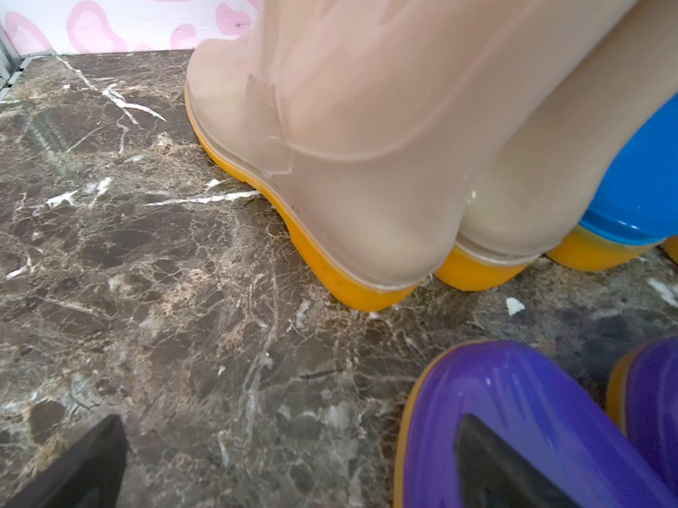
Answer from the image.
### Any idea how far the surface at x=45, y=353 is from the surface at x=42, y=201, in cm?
Best guess: 10.9 centimeters.

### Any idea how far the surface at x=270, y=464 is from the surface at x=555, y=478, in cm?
Best guess: 9.9 centimeters.

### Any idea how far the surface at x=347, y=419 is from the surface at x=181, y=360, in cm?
Best guess: 8.4 centimeters.

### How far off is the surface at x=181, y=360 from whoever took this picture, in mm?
Somewhere near 158 millimeters.

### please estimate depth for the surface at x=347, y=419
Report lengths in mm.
I'd estimate 156 millimeters.

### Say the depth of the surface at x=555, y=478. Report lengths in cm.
Somewhere near 11.4 centimeters.

